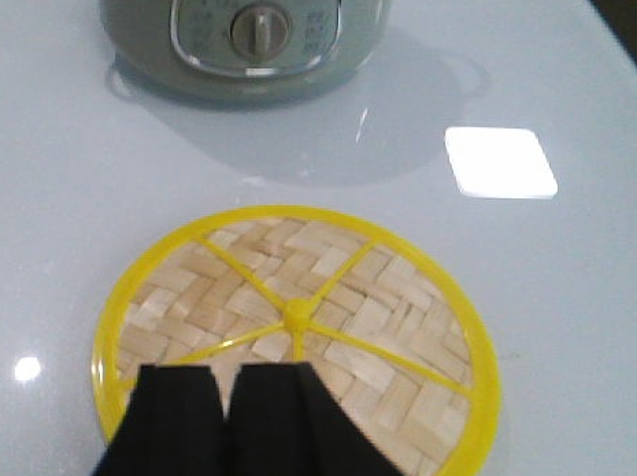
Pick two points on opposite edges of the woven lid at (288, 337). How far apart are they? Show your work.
True size ≈ 21.6 cm
Endpoints: (107, 302), (496, 378)
Apparent size = √((496 − 107)² + (378 − 302)²) = 396 px
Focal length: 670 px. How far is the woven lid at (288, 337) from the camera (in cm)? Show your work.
Distance = focal length × true size / apparent size = 670 × 21.6 / 396 = 36.5 cm
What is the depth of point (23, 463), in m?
0.342
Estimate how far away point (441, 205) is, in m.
0.475
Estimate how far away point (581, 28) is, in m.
0.642
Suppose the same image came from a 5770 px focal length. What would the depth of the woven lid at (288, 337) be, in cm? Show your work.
Distance = focal length × true size / apparent size = 5770 × 21.6 / 396 = 314.7 cm
